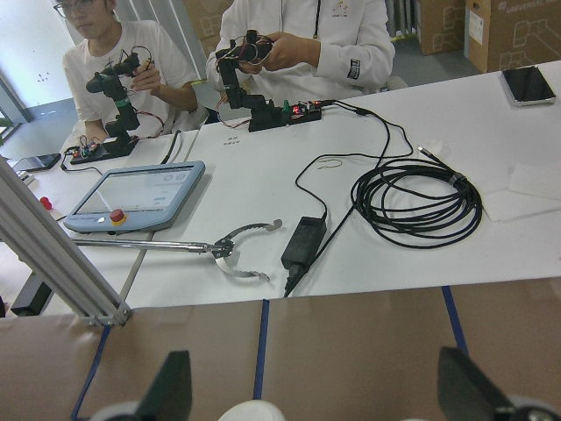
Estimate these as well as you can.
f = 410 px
Is the spot at pixel (388, 206) further away from the camera than the spot at pixel (310, 393)?
[A] No
[B] Yes
B
Is the spot at pixel (399, 100) further away from the camera than the spot at pixel (330, 353)?
[A] No
[B] Yes
B
Is the spot at pixel (387, 295) further away from the camera than the spot at pixel (253, 54)?
[A] Yes
[B] No
B
